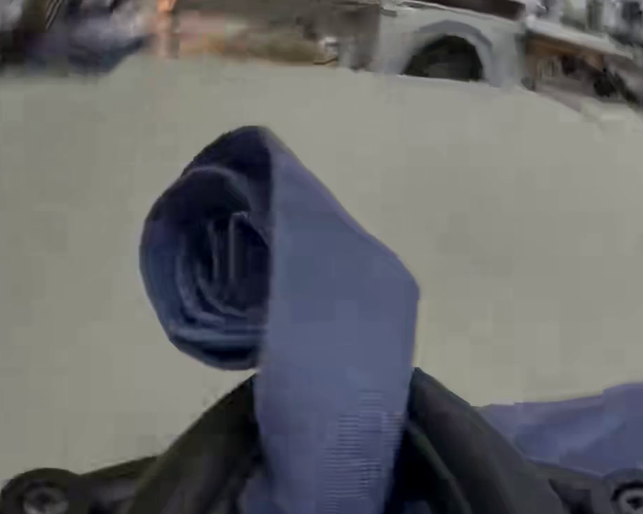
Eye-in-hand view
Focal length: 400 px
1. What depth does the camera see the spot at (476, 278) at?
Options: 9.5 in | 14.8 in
14.8 in
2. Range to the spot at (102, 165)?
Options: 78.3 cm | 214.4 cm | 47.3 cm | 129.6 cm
47.3 cm
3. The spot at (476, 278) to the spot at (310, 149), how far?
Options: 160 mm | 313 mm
313 mm
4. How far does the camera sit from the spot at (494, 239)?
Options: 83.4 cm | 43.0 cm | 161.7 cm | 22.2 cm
43.0 cm
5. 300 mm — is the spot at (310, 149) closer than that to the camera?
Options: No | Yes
No
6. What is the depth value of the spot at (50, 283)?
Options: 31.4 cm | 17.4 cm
31.4 cm
